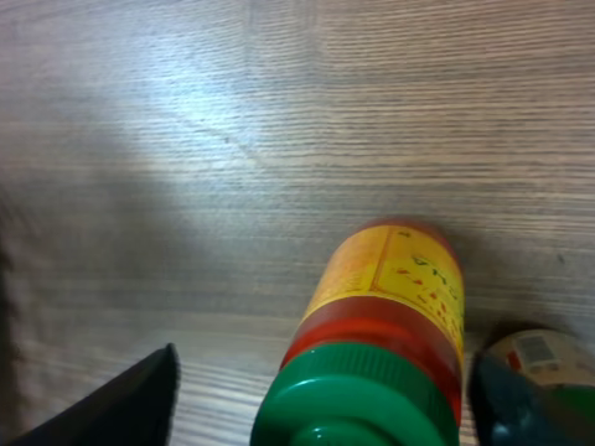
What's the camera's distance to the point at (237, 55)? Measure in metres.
0.229 metres
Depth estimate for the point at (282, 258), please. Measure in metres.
0.238 metres
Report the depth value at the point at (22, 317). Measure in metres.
0.309 metres
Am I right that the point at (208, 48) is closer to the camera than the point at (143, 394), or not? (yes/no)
no
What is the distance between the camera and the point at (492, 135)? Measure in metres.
0.194 metres
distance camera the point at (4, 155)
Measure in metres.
0.292 metres
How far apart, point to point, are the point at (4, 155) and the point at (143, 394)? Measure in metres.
0.286 metres
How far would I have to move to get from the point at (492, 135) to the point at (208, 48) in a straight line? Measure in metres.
0.164 metres
